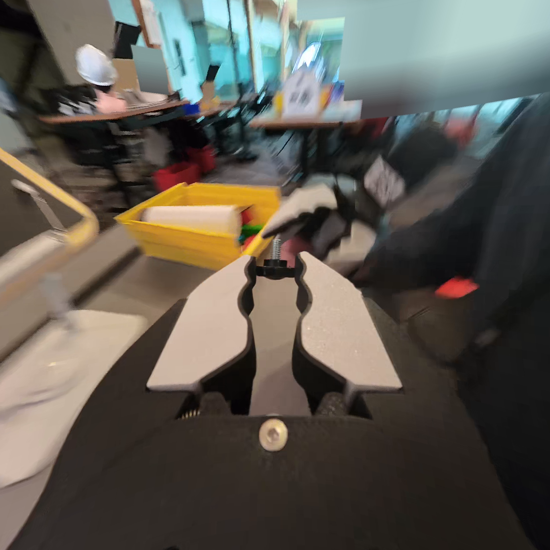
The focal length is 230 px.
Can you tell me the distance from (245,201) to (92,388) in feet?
1.532

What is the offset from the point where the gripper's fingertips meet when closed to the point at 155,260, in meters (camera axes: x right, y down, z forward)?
(-0.280, -0.023, 0.396)

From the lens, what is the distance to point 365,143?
2126mm

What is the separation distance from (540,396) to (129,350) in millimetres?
259

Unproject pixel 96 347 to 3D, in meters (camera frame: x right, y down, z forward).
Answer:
(-0.284, 0.115, 0.368)

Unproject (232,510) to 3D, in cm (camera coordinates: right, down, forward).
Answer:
(-0.7, 4.0, 4.0)

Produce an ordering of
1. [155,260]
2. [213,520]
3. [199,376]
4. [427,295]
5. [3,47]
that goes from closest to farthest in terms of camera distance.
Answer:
1. [213,520]
2. [199,376]
3. [427,295]
4. [155,260]
5. [3,47]

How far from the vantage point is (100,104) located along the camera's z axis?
1.862m

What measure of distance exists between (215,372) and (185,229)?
1.339ft

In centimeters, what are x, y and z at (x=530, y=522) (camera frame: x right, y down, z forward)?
(18.8, 18.2, 17.0)

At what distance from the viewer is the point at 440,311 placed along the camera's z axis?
0.943 feet

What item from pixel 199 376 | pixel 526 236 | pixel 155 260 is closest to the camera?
pixel 199 376

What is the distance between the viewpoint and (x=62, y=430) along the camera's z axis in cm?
28.2

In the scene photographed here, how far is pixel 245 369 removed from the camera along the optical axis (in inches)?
2.81

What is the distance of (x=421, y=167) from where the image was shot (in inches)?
8.00

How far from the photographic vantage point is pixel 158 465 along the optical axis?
45 mm

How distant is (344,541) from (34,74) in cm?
801.8

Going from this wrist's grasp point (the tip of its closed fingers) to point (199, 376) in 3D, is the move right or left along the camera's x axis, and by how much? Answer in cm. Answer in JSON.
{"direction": "left", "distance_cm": 2.1}

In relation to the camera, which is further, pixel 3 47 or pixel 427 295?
pixel 3 47

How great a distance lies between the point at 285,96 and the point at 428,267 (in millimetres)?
1755

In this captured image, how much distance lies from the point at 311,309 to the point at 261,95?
6.136 metres

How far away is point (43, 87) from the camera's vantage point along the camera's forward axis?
4.851 m

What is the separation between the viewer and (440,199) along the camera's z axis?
2.110 metres

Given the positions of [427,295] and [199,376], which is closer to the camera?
[199,376]

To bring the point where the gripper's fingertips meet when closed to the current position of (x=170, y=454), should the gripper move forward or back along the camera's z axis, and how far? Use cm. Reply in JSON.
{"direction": "back", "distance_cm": 9.7}

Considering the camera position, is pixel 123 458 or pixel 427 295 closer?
pixel 123 458

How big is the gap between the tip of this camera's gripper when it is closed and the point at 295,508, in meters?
0.115
